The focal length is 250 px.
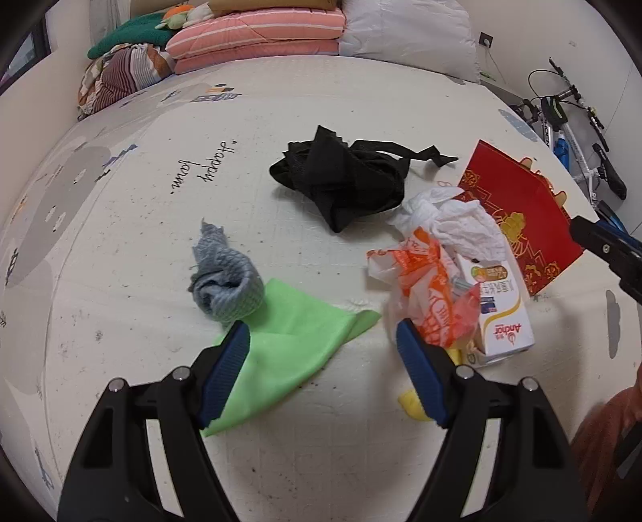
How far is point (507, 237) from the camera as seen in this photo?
0.230m

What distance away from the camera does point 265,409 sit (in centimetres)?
14.7

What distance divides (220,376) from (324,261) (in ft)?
0.466

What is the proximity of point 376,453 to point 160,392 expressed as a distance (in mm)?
149

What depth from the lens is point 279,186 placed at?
0.825 feet

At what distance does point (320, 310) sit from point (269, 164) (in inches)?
7.36

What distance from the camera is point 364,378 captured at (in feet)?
0.521

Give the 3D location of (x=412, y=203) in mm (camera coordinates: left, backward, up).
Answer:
(-77, -198, 49)

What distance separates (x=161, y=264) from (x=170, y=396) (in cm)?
17.5

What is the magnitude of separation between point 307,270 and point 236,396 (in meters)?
0.114

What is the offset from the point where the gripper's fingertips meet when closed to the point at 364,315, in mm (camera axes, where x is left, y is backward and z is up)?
(-28, -31, -2)

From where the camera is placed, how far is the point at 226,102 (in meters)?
0.353

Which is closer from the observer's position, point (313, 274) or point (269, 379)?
point (269, 379)

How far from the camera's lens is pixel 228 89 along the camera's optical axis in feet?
1.306

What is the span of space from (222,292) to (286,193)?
0.483 feet

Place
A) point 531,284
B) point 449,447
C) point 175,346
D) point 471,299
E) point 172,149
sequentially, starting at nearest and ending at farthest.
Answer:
point 449,447 < point 471,299 < point 175,346 < point 531,284 < point 172,149

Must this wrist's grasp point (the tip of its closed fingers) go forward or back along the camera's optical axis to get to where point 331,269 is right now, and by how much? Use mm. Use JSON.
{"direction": "forward", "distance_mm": 74}

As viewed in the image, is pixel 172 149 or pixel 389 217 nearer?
pixel 389 217

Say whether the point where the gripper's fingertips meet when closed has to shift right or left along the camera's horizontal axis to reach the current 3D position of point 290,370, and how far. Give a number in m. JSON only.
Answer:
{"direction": "left", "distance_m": 0.020}

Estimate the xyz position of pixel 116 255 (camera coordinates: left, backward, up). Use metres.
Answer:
(0.216, -0.191, 0.005)

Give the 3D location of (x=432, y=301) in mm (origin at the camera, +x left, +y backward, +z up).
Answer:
(-52, -108, -19)

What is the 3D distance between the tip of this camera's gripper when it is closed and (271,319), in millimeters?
57

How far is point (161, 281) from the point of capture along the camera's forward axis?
0.187 metres

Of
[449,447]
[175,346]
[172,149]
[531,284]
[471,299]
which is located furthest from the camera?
[172,149]

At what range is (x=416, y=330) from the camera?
10.3cm

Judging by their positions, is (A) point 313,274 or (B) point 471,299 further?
(A) point 313,274

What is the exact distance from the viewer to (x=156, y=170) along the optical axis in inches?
10.05
